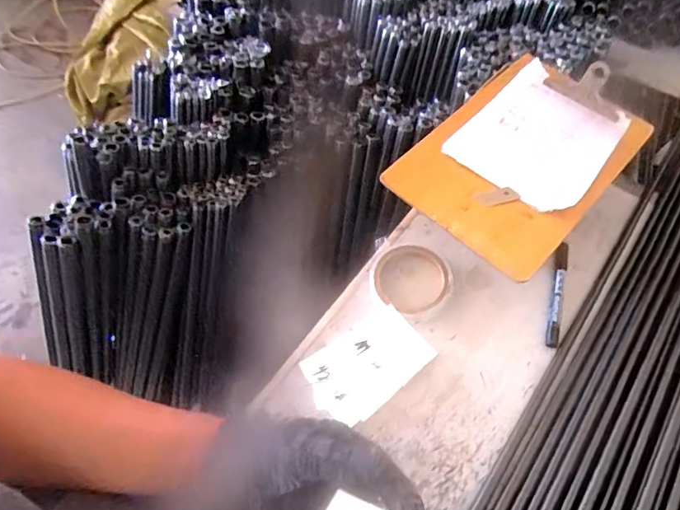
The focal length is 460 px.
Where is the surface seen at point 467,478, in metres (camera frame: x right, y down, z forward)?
(0.129, 0.225, 0.445)

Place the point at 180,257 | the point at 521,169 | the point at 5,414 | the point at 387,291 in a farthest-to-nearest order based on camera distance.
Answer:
1. the point at 180,257
2. the point at 387,291
3. the point at 521,169
4. the point at 5,414

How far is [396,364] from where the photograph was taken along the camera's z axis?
19.94 inches

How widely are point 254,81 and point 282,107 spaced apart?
0.211 feet

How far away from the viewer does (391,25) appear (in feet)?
2.595

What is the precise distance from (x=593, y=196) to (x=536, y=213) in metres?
0.067

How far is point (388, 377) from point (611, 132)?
0.383 m

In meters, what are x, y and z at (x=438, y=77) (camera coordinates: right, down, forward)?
(0.169, -0.300, 0.771)

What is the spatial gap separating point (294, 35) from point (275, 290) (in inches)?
17.80

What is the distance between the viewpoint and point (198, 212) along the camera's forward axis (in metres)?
0.706

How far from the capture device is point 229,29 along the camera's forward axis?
2.856 ft

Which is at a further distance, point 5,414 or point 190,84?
point 190,84

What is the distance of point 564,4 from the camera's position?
70.6 cm

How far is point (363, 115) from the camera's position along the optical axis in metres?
0.803

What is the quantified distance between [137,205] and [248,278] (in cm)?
19.1

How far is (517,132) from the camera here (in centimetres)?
51.4

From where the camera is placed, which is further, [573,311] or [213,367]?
[213,367]

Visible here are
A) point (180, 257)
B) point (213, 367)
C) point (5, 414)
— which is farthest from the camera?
point (213, 367)

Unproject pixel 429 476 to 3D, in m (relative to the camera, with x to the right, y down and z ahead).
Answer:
(0.091, 0.222, 0.449)

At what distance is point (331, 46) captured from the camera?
84.8cm

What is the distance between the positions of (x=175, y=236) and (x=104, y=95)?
1085 millimetres

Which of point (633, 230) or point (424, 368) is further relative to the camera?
point (633, 230)

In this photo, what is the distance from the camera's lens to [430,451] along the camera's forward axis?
46.2 centimetres
